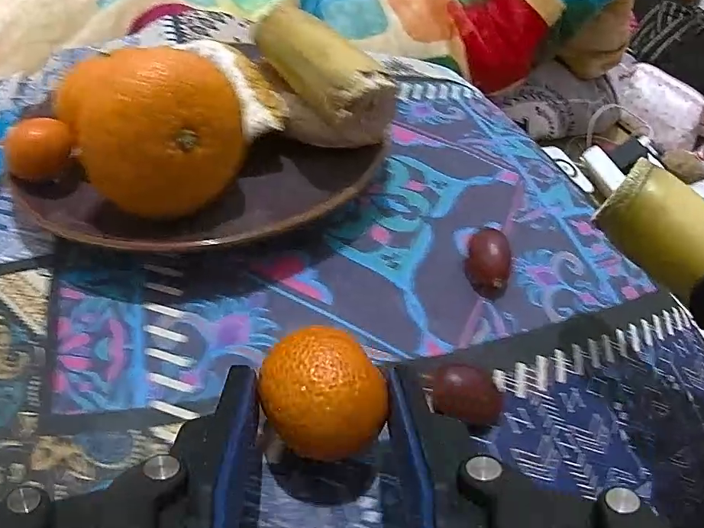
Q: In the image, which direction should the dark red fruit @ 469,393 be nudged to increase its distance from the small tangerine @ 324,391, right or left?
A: Right
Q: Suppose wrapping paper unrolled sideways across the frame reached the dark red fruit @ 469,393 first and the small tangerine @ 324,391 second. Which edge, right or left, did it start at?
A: Right
